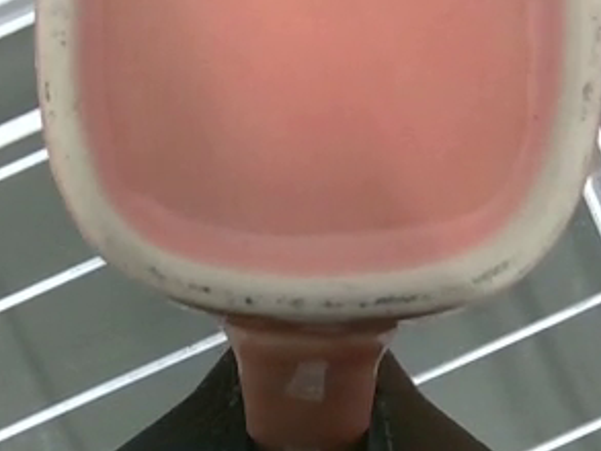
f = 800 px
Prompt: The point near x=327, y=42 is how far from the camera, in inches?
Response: It's roughly 3 in from the lens.

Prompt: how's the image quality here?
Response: Soft and a bit blurry.

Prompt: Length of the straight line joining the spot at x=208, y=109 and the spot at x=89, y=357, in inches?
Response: The distance is about 6 in.

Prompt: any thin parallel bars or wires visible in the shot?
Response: Yes, thin light-colored bars run diagonally across the background.

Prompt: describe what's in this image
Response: A pink, rounded-corner object with a scuffed cream rim fills the upper part of the view, with a pink piece and dark gripper parts below it, over light wire bars on a gray background.

